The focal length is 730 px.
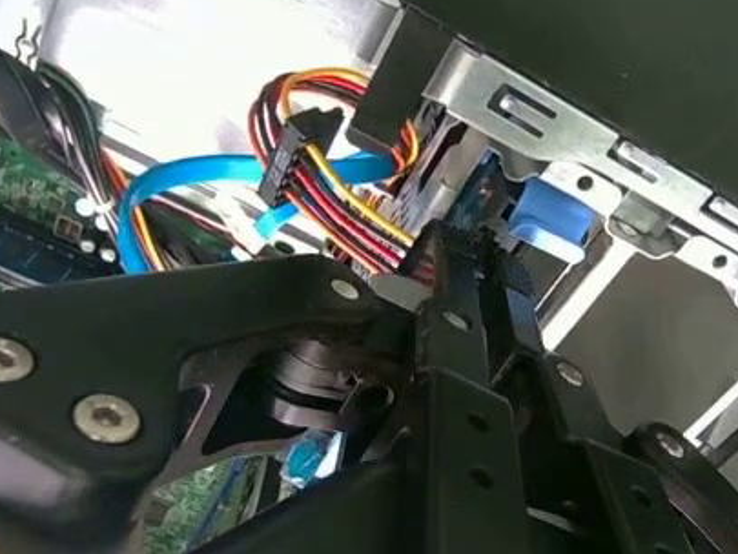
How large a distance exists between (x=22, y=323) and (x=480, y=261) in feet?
0.315

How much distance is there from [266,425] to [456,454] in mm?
35

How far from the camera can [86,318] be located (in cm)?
8.2

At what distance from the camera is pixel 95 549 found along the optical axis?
0.223 feet

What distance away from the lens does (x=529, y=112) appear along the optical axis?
12.8 centimetres

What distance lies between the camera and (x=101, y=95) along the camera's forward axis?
0.312m

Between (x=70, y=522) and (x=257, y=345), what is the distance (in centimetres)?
3.4

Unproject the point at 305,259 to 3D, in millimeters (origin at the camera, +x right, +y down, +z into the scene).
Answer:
(-10, -3, 113)

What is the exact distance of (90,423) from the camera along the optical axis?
0.069m

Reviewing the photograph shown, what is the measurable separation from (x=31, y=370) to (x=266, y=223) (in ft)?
0.604

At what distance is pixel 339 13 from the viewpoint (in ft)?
0.401

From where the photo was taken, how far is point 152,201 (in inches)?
10.83

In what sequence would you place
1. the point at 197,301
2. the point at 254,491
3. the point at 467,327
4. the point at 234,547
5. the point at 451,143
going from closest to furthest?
the point at 234,547 < the point at 197,301 < the point at 467,327 < the point at 451,143 < the point at 254,491

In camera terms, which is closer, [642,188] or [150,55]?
[642,188]

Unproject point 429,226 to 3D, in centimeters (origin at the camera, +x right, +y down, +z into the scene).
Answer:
(1.3, -1.0, 15.3)

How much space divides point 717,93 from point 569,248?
0.139 ft

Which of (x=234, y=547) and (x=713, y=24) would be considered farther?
(x=713, y=24)

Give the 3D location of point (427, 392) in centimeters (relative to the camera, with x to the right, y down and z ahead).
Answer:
(0.7, 1.5, 9.1)

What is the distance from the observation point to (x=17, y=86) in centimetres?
18.8

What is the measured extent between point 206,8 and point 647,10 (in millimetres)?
216

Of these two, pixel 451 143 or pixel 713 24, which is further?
pixel 451 143

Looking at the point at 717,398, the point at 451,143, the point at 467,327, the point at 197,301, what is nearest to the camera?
the point at 197,301

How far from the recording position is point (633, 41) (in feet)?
0.377
